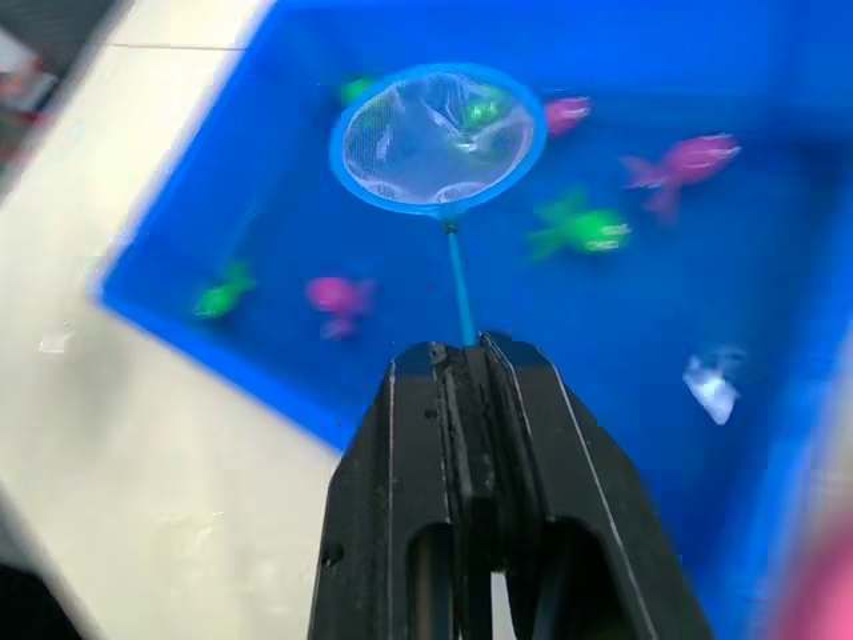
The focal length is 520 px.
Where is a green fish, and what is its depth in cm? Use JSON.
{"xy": [220, 299], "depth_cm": 29.9}
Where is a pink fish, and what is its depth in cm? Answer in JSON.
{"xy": [336, 296], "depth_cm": 25.2}
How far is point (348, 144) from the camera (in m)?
0.191
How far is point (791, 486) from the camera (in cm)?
12.6
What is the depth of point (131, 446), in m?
0.308
